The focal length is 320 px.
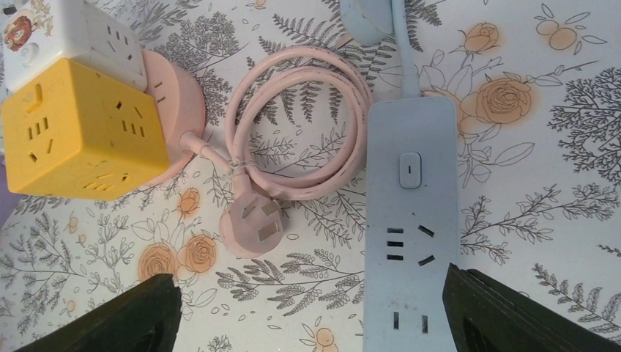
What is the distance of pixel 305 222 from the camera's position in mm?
199

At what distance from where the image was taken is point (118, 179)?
0.636 ft

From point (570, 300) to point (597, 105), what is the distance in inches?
3.79

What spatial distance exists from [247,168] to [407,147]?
10.0 cm

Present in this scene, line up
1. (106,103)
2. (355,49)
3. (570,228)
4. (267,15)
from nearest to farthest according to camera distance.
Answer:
(570,228) < (106,103) < (355,49) < (267,15)

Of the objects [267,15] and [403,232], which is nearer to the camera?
[403,232]

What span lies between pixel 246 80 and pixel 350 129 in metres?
0.090

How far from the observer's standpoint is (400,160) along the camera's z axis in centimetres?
15.5

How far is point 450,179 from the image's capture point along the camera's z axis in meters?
0.147

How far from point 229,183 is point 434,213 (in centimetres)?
14.0

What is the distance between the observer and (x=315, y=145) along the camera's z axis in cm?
20.5

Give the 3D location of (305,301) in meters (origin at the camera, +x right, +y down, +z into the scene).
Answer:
(-0.004, 0.074, 0.190)

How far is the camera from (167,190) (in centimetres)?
24.3

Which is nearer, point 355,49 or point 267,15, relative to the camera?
point 355,49

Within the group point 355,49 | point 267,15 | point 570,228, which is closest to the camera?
point 570,228

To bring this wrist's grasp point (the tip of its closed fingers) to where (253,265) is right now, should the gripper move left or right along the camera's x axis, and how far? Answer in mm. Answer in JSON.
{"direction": "left", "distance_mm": 41}

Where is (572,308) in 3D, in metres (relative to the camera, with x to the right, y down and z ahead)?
(0.122, 0.060, 0.145)

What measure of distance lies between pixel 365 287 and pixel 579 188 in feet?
0.377

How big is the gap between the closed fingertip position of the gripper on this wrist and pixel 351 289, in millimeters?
94

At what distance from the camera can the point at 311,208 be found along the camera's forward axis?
199mm

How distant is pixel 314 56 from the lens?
0.211 meters

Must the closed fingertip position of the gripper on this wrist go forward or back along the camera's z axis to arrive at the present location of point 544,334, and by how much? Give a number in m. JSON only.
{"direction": "back", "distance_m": 0.036}

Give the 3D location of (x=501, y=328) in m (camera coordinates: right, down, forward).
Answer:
(0.044, 0.035, 0.072)

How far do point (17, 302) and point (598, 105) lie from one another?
17.92 inches

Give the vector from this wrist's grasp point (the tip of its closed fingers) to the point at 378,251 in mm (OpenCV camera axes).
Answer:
(30, 2, 58)

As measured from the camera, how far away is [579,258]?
5.80 inches

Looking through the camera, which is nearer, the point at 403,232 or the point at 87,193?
the point at 403,232
